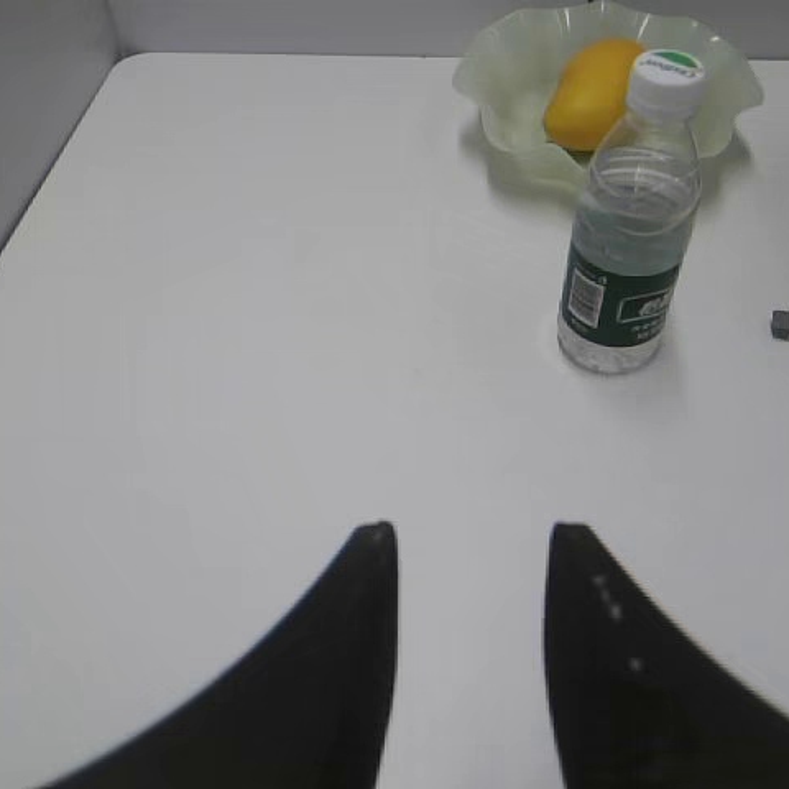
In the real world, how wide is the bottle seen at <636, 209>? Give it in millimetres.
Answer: Around 55 millimetres across.
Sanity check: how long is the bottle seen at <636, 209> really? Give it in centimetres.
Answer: Probably 17 centimetres.
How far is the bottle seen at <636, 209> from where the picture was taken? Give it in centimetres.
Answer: About 37 centimetres from the camera.
